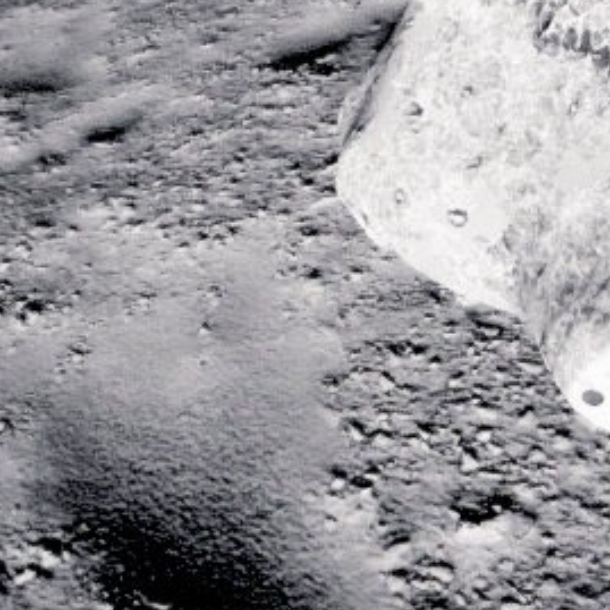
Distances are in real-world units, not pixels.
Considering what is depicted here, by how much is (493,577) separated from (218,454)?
94 centimetres

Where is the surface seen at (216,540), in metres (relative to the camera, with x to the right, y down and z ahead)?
(-0.30, 0.71, 2.48)

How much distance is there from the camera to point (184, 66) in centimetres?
475

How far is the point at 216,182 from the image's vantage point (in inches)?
146

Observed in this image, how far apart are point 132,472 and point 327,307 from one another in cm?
96

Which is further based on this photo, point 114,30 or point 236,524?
point 114,30

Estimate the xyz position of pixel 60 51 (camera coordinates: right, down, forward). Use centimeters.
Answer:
(-205, -211, 559)

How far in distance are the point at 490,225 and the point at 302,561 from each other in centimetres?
123

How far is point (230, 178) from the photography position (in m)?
3.72

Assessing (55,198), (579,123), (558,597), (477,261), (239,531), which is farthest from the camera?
(55,198)

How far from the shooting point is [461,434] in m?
2.52

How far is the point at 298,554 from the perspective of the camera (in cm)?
239

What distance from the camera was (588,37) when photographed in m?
2.26

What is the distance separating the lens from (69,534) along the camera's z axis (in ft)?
8.56

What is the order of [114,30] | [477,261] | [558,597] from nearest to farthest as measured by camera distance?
[558,597]
[477,261]
[114,30]

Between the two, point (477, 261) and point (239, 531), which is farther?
point (477, 261)

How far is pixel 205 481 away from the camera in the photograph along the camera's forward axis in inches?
103

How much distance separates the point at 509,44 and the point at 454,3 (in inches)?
13.9

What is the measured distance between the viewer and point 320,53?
4375mm

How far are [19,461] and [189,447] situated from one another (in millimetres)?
695

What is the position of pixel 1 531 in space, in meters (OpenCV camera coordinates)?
(-1.08, 0.77, 2.68)

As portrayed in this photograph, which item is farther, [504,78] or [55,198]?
[55,198]

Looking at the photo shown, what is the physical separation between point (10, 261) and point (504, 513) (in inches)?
104
